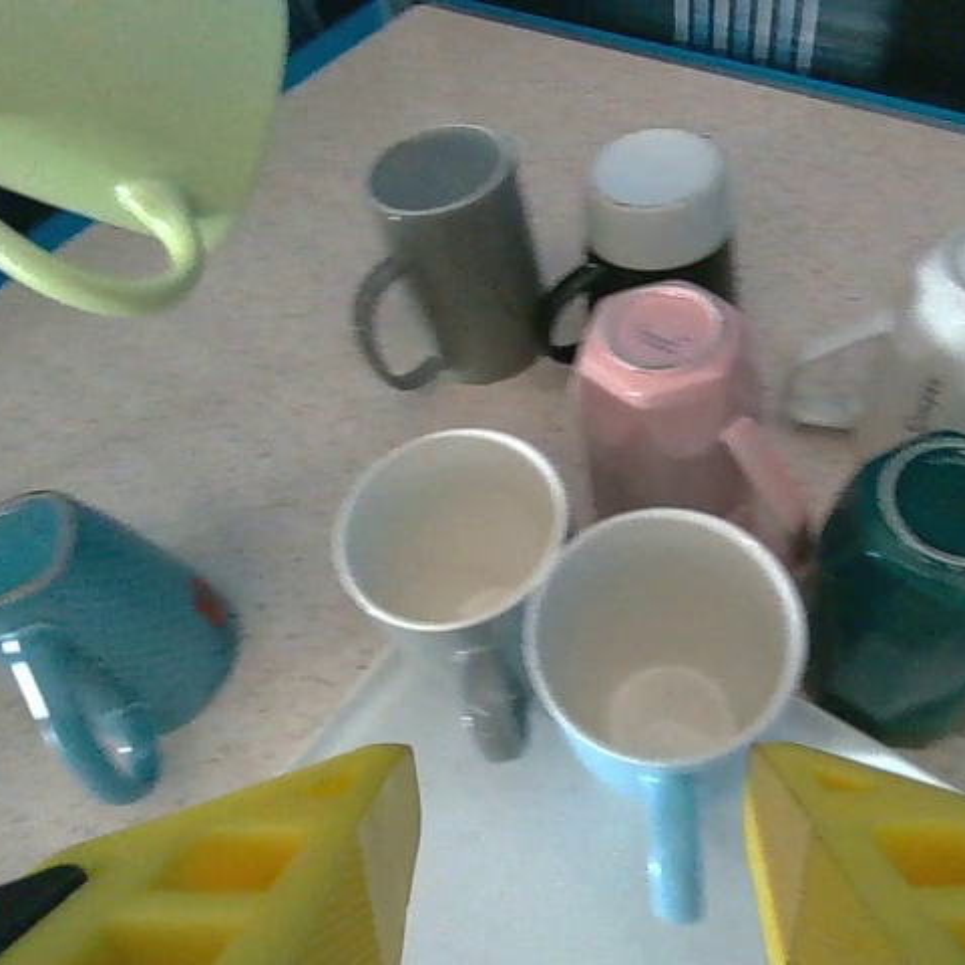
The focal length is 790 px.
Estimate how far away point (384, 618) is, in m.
0.25
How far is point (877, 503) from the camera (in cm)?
24.4
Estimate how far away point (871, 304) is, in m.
0.44
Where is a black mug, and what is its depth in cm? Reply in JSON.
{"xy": [660, 220], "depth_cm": 35.9}
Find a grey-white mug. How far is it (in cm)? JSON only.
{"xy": [447, 200], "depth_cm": 36.7}
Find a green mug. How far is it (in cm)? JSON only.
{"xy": [941, 541], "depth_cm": 23.2}
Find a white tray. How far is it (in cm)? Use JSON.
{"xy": [531, 859], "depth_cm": 30.0}
